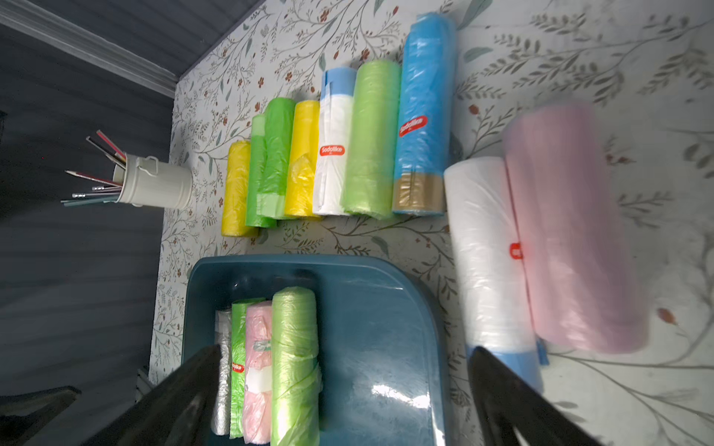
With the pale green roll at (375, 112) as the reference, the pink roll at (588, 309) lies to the right in the picture.
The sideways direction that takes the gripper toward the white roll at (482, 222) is right.
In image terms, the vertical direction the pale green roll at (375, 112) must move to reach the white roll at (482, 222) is down.
